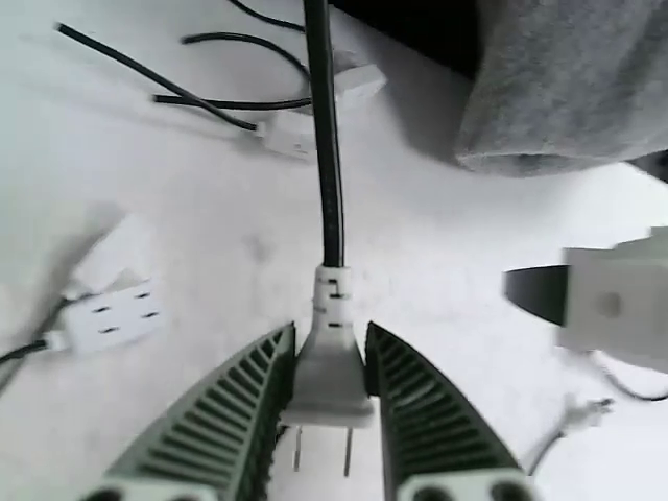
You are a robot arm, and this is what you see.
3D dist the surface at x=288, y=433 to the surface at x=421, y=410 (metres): 0.22
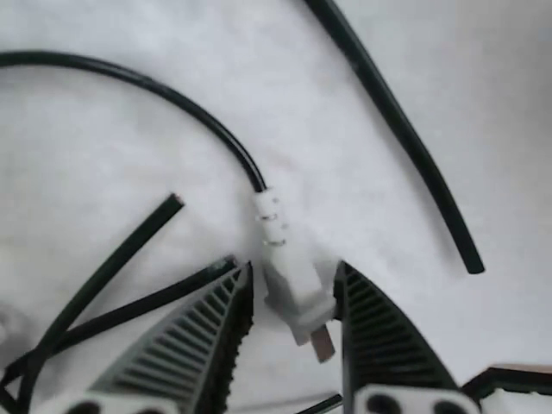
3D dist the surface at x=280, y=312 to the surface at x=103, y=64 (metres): 0.09
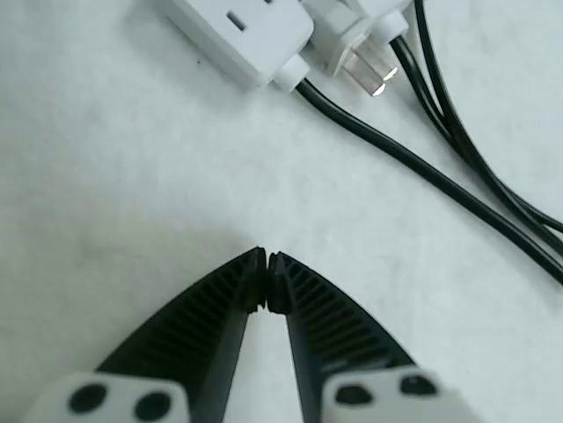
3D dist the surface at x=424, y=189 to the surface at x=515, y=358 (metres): 0.08
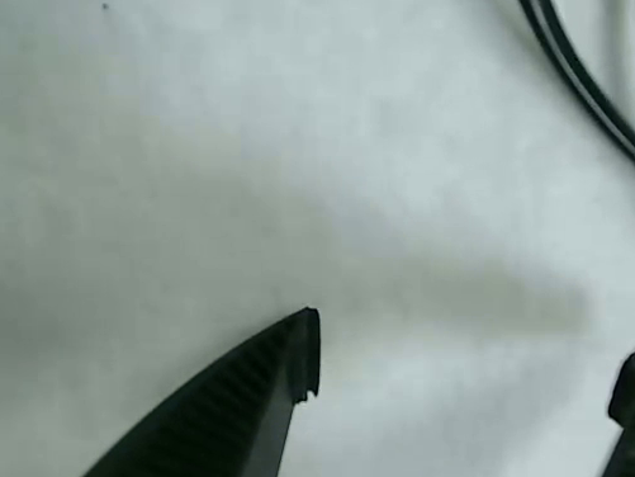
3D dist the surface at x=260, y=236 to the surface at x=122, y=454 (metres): 0.05
